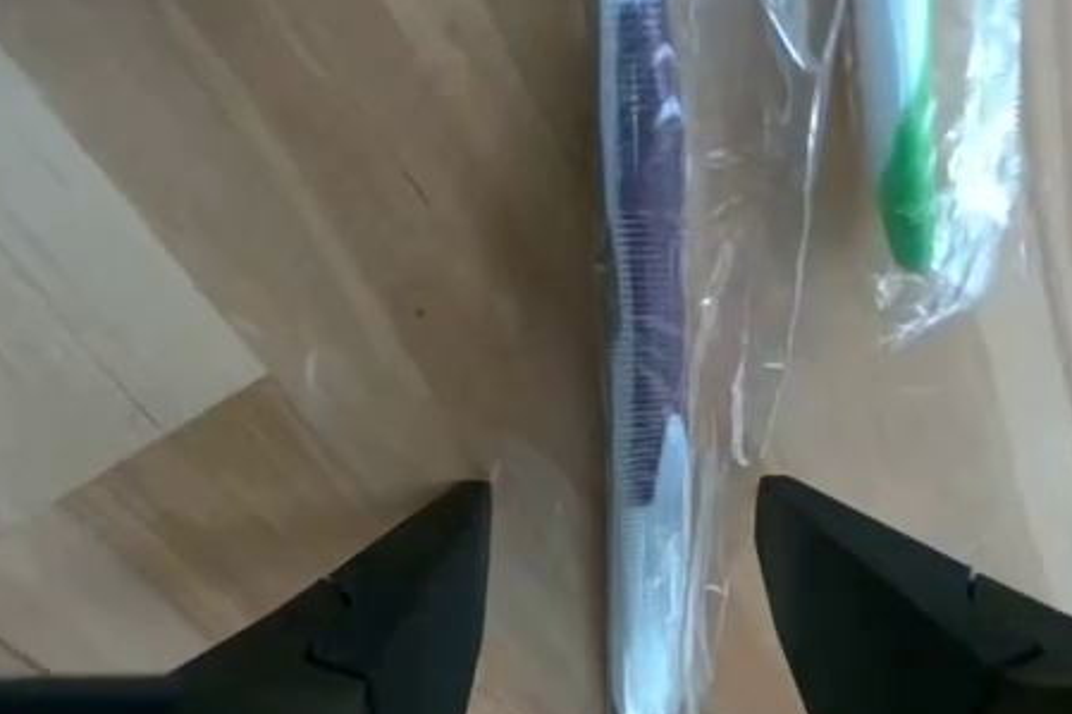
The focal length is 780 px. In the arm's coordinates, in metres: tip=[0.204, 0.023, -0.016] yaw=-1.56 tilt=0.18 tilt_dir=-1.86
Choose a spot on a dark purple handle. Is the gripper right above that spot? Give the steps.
Dark purple handle: at (636, 352)
Spot straight below the gripper: (639, 504)
Gap right in the image ≈ -0.004 m
Gap up in the image ≈ 0.026 m
Image right, in the arm's axes = (cos(yaw), sin(yaw)) = (cos(-1.56), sin(-1.56)) = (0.011, -1.000)
Image up, in the arm's axes = (-sin(yaw), cos(yaw)) = (1.000, 0.011)
Move = gap right × image right + gap up × image up = -0.004 × (0.011, -1.000) + 0.026 × (1.000, 0.011) = (0.026, 0.004) m
Target = tip + move = (0.204, 0.023) + (0.026, 0.004) = (0.230, 0.027) m
Distance to move = √(0.026² + 0.004²) = 0.026 m
Lined up (within 0.02 m)? 0.026 ≥ 0.02, so no
